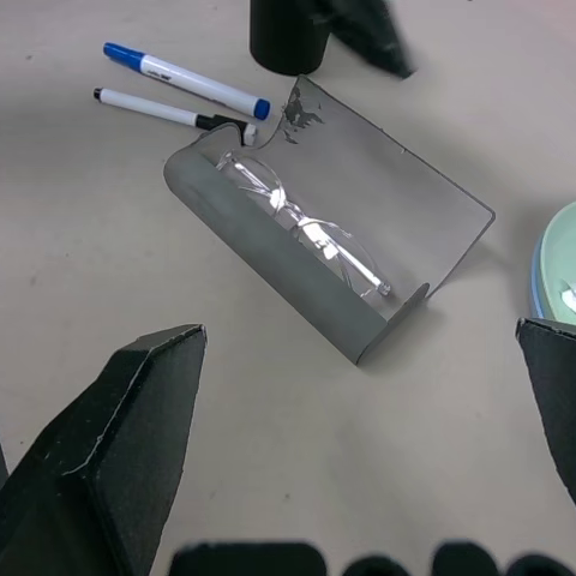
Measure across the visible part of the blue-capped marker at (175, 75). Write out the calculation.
Physical size ≈ 12.5 cm
Opposite edges: (103, 48), (269, 112)
Apparent size = √((269 - 103)² + (112 - 48)²) = 178 px
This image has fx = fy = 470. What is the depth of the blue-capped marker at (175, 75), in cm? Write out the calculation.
Distance = focal length · physical size / apparent size = 470 · 12.5 / 178 = 33.0 cm
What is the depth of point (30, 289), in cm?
22.8
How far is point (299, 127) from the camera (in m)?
0.299
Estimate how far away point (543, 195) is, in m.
0.327
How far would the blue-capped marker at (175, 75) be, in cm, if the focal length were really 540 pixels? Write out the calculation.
Distance = focal length · physical size / apparent size = 540 · 12.5 / 178 = 37.9 cm
